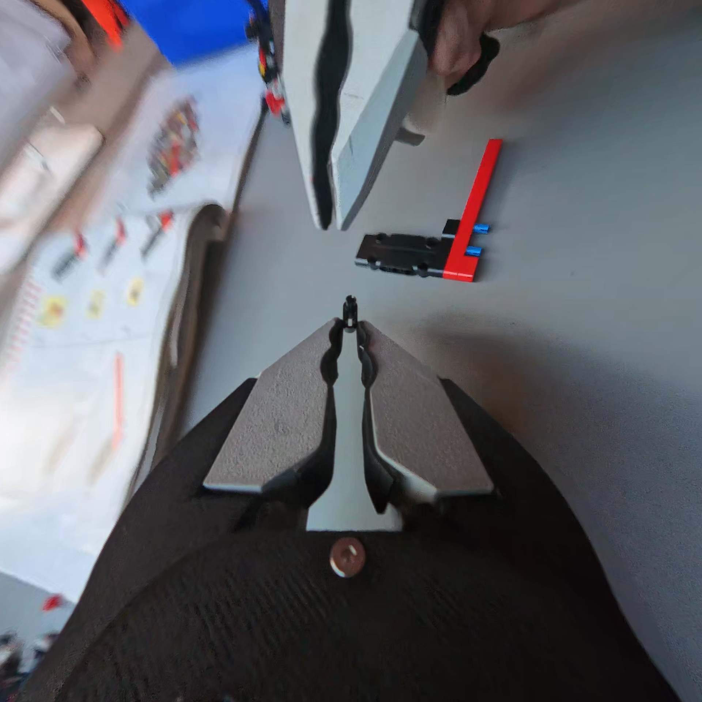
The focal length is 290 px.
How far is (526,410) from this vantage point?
0.136 meters

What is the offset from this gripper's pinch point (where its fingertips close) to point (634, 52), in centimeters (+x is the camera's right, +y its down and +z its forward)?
(17.9, -17.3, 3.3)

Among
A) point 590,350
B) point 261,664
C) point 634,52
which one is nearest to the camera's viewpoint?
point 261,664

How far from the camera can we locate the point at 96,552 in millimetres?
169

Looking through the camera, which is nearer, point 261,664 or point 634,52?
point 261,664

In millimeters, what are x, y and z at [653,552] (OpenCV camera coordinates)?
(111, 74, 108)

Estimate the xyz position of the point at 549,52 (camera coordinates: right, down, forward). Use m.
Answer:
(0.139, -0.209, 0.206)

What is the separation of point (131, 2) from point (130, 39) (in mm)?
227

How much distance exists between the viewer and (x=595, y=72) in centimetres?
18.9

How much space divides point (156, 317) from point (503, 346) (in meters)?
0.214

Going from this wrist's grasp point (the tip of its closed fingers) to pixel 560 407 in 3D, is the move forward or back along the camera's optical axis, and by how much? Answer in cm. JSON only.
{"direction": "back", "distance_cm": 2.0}

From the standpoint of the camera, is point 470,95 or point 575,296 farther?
point 470,95

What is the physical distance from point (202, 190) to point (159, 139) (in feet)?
0.440

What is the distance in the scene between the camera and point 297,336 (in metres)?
0.190

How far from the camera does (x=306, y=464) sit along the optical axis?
0.069 m

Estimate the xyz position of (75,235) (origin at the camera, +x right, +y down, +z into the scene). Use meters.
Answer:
(-0.255, -0.107, 0.273)

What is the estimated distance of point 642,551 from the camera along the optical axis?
109 mm

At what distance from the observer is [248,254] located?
0.756ft

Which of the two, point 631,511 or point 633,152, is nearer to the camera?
point 631,511

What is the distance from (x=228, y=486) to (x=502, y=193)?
0.208m

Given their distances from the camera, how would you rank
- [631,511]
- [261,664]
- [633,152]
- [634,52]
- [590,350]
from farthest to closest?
1. [634,52]
2. [633,152]
3. [590,350]
4. [631,511]
5. [261,664]

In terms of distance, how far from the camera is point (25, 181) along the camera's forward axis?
39.7 cm

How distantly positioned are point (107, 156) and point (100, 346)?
1.000 ft

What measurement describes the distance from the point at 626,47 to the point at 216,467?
0.325 meters

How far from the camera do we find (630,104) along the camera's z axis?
17.4 cm

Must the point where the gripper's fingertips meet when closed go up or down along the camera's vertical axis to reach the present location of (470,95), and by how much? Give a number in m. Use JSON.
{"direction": "up", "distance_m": 0.172}

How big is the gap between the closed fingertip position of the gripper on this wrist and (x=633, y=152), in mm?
184
